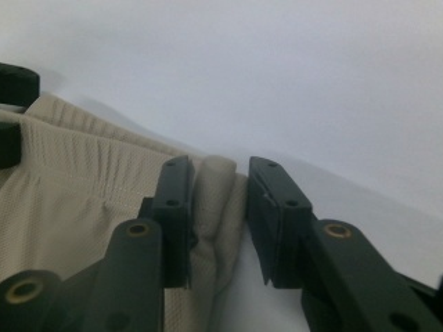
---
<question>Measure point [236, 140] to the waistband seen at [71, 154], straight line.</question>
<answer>0.068 meters</answer>
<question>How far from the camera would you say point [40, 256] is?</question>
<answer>0.100 meters</answer>
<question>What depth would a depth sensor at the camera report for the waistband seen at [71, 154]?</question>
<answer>0.118 meters</answer>
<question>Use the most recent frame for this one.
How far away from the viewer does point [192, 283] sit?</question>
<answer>0.085 meters</answer>
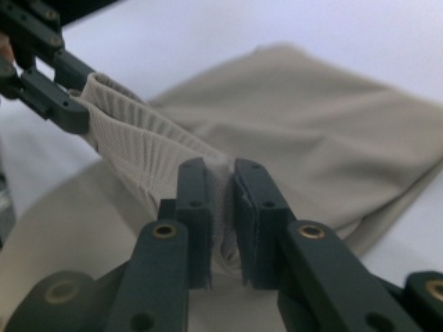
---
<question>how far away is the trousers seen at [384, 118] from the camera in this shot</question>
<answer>0.205 meters</answer>
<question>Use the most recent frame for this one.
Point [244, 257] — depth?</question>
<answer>0.086 meters</answer>
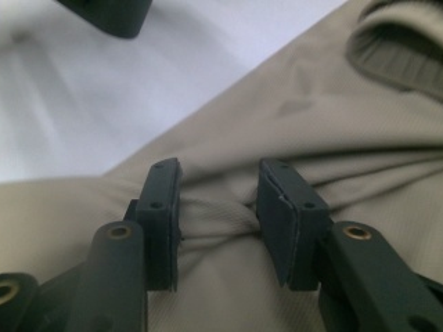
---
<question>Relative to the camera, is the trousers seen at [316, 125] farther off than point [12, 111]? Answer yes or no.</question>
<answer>no</answer>
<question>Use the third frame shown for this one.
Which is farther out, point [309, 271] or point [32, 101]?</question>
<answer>point [32, 101]</answer>
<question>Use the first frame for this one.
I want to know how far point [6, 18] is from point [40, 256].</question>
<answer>0.244 meters</answer>
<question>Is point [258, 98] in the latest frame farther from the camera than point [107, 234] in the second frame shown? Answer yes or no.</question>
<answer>no</answer>
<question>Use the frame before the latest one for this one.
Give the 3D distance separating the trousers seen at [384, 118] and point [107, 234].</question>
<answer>0.195 meters</answer>
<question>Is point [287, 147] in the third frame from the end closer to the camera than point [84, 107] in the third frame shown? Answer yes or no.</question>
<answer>yes</answer>
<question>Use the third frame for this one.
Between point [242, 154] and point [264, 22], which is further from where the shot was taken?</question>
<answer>point [264, 22]</answer>
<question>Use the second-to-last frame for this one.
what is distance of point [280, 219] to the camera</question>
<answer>0.077 meters</answer>
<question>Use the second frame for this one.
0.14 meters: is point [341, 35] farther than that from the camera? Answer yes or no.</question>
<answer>yes</answer>
